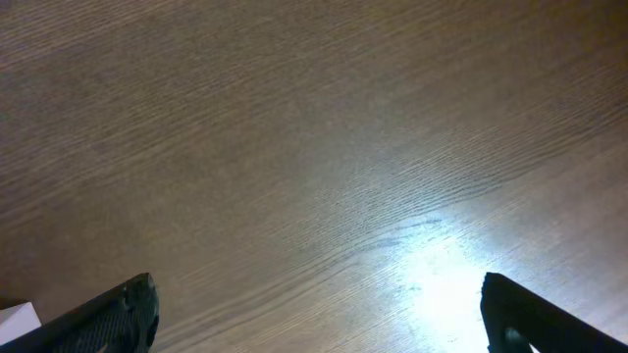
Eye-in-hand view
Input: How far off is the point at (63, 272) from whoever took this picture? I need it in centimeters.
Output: 25.9 centimeters
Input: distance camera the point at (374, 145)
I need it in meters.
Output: 0.298 meters
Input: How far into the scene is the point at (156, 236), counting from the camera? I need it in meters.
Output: 0.270 meters
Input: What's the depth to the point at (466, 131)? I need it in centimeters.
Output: 31.6 centimeters
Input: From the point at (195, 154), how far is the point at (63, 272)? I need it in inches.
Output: 5.7 inches
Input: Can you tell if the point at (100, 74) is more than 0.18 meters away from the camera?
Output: Yep
